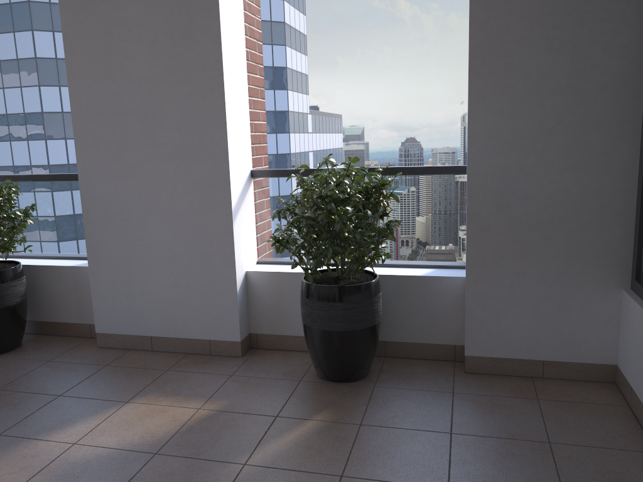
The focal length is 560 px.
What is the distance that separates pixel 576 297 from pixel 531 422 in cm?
71

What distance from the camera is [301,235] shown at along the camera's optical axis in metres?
2.75

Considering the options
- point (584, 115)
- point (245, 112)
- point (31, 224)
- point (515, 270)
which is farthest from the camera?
point (31, 224)

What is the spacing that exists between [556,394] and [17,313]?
3211 millimetres

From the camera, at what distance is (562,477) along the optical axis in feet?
6.85

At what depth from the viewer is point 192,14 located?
3037 millimetres

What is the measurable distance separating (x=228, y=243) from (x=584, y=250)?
1905 millimetres

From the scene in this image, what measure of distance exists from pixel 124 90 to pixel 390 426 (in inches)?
92.6

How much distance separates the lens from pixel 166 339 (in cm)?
346

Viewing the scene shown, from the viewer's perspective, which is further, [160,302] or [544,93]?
[160,302]

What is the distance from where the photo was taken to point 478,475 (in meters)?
2.12

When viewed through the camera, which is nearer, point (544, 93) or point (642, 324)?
point (642, 324)

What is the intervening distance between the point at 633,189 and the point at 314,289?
1611 mm

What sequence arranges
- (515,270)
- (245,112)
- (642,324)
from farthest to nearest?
(245,112) → (515,270) → (642,324)

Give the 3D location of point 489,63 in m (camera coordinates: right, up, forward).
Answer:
(0.82, 0.86, 2.71)

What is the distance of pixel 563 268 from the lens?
280 centimetres

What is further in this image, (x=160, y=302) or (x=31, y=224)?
(x=31, y=224)

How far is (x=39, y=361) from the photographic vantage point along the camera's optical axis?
134 inches

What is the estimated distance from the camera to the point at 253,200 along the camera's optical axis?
11.5ft

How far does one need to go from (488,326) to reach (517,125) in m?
1.05

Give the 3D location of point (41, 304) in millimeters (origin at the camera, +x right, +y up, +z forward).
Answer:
(-1931, -435, 3835)

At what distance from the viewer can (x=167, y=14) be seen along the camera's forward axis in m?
3.07

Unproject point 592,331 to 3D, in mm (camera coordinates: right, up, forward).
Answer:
(1374, -460, 2824)
